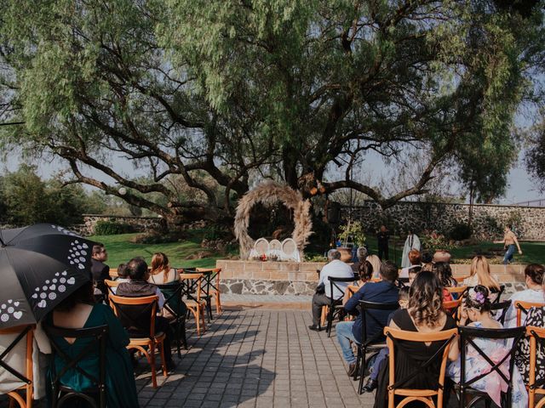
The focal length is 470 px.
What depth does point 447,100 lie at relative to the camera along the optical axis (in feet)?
46.0

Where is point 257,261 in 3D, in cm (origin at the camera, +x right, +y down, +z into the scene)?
(-36, 138, 1137)

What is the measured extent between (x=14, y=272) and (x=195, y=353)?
3.22 m

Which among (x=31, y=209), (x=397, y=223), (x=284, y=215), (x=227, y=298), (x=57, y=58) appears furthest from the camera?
(x=397, y=223)

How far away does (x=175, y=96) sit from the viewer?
53.8 feet

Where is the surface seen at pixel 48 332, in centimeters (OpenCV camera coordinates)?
(-146, 84, 309)

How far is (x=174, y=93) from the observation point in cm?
1630

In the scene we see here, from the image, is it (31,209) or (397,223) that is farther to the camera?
(397,223)

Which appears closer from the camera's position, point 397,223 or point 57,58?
point 57,58

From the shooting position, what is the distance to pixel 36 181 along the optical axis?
895 inches

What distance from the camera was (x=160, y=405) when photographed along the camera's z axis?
4023 mm

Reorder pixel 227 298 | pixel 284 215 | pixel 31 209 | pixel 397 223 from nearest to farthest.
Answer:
pixel 227 298
pixel 284 215
pixel 31 209
pixel 397 223

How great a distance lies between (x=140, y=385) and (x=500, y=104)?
11.1 metres

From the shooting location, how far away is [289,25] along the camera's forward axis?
1175 centimetres

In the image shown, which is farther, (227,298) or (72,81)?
(72,81)

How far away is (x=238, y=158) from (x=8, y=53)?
792cm

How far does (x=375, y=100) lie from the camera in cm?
1616

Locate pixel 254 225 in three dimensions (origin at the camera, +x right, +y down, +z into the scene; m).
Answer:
(-0.74, 0.87, 19.09)

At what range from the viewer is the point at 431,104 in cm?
1458

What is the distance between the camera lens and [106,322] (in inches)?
127

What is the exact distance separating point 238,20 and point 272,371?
9.08 m

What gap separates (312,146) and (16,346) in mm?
14531

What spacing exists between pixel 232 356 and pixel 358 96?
9.91 meters
